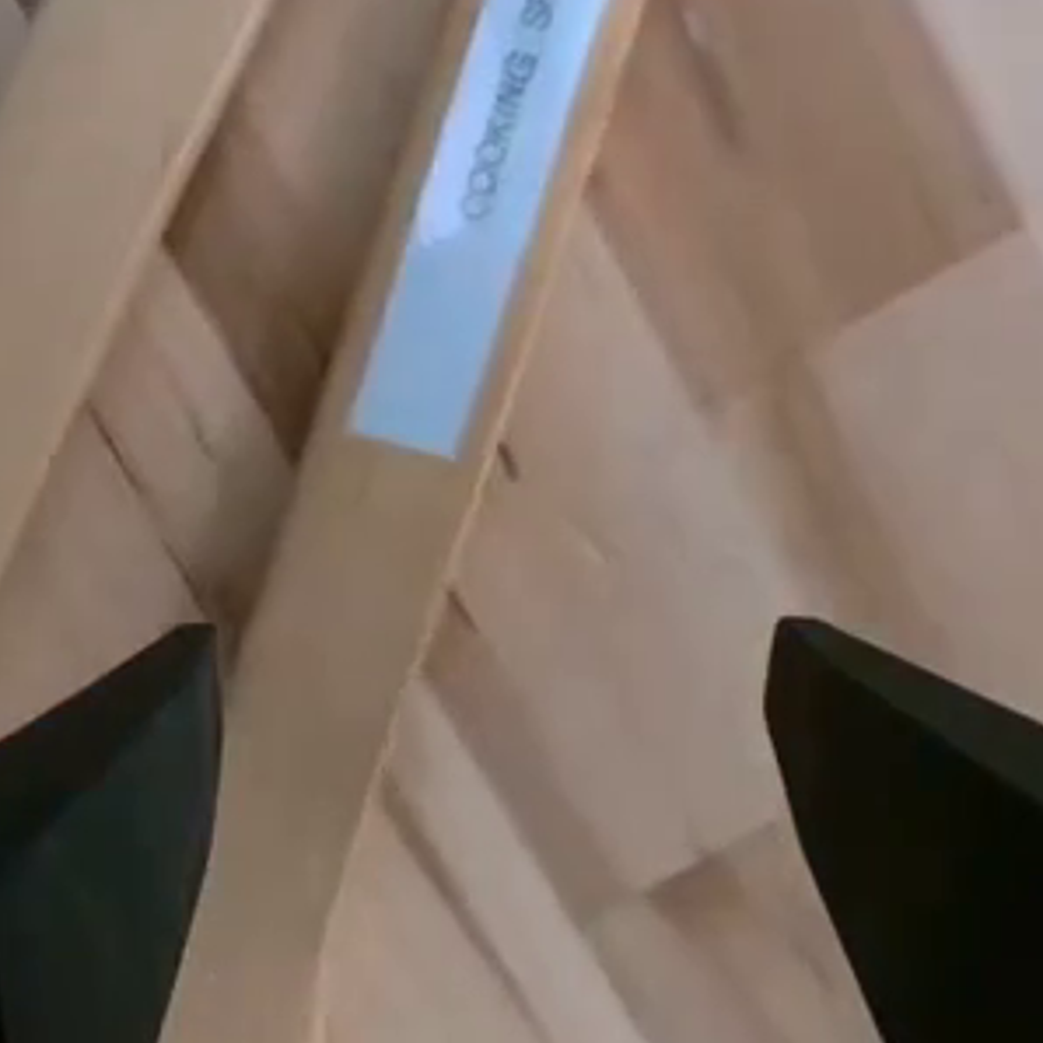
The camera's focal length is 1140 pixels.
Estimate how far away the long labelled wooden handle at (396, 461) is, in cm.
12.9
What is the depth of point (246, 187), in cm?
12.9
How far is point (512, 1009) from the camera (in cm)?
14.4
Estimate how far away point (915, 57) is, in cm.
12.9
